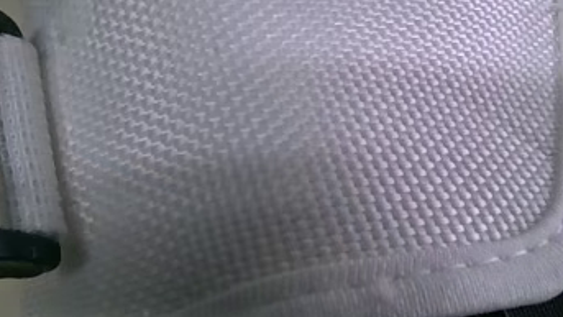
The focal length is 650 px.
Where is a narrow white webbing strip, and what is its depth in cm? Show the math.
Pixel: (17, 124)
Endpoints: (7, 36), (33, 232)
Span in the image = √((33 - 7)² + (232 - 36)²) = 198 px
Physical span ≈ 2.5 cm
Depth = focal length · physical span / span in the image = 650 · 2.5 / 198 = 8.2 cm
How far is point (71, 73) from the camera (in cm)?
8.2
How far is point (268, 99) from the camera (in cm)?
7.5
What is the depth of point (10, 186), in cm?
7.6
